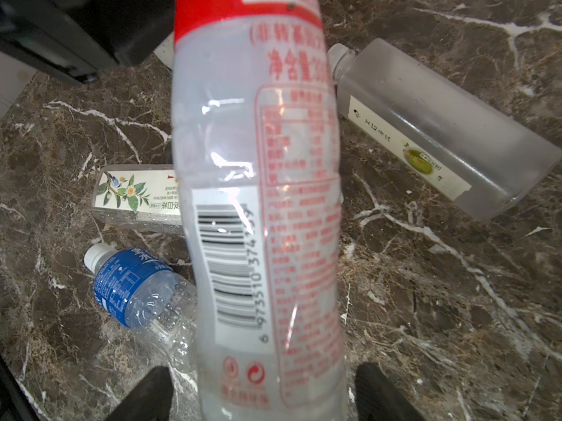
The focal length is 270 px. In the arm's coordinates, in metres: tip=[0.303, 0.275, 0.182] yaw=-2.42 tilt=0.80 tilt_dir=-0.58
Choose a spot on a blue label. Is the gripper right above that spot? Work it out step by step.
Blue label: pixel (131, 265)
Going straight down, the gripper lands at: (260, 379)
Gap right in the image ≈ -0.156 m
Gap up in the image ≈ 0.062 m
Image right, in the arm's axes = (cos(yaw), sin(yaw)) = (cos(-2.42), sin(-2.42)) = (-0.751, -0.661)
Image up, in the arm's axes = (-sin(yaw), cos(yaw)) = (0.661, -0.751)
Move = gap right × image right + gap up × image up = -0.156 × (-0.751, -0.661) + 0.062 × (0.661, -0.751) = (0.158, 0.057) m
Target = tip + move = (0.303, 0.275) + (0.158, 0.057) = (0.461, 0.332) m
Distance to move = √(0.158² + 0.057²) = 0.168 m
Lined up (within 0.02 m)? 0.168 ≥ 0.02, so no
